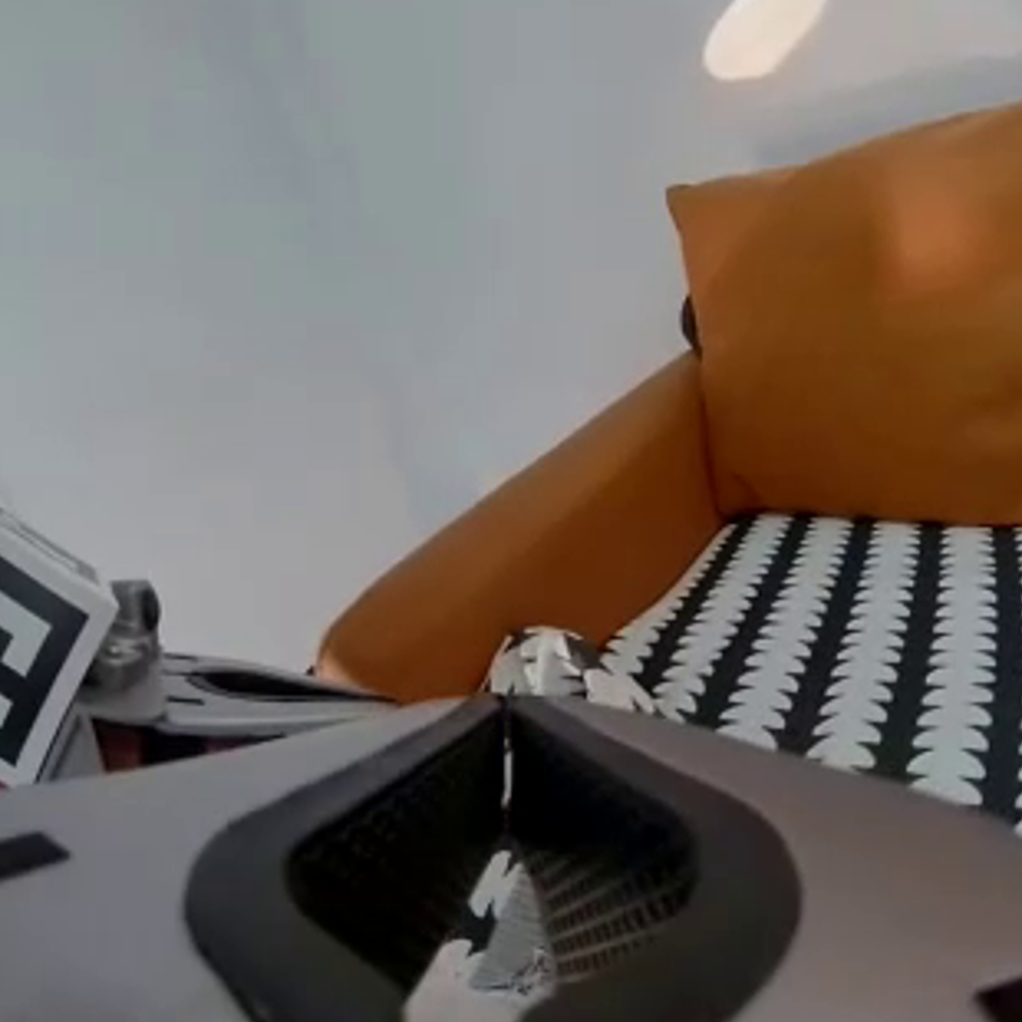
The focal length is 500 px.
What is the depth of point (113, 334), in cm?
84.0
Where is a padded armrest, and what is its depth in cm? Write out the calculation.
Pixel: (578, 542)
Endpoints: (493, 495), (599, 642)
Apparent size = √((599 − 493)² + (642 − 495)²) = 181 px
Real size ≈ 16.0 cm
Distance from the camera = focal length × real size ÷ apparent size = 500 × 16.0 ÷ 181 = 44.2 cm
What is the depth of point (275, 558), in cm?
106.4
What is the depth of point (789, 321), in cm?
42.0
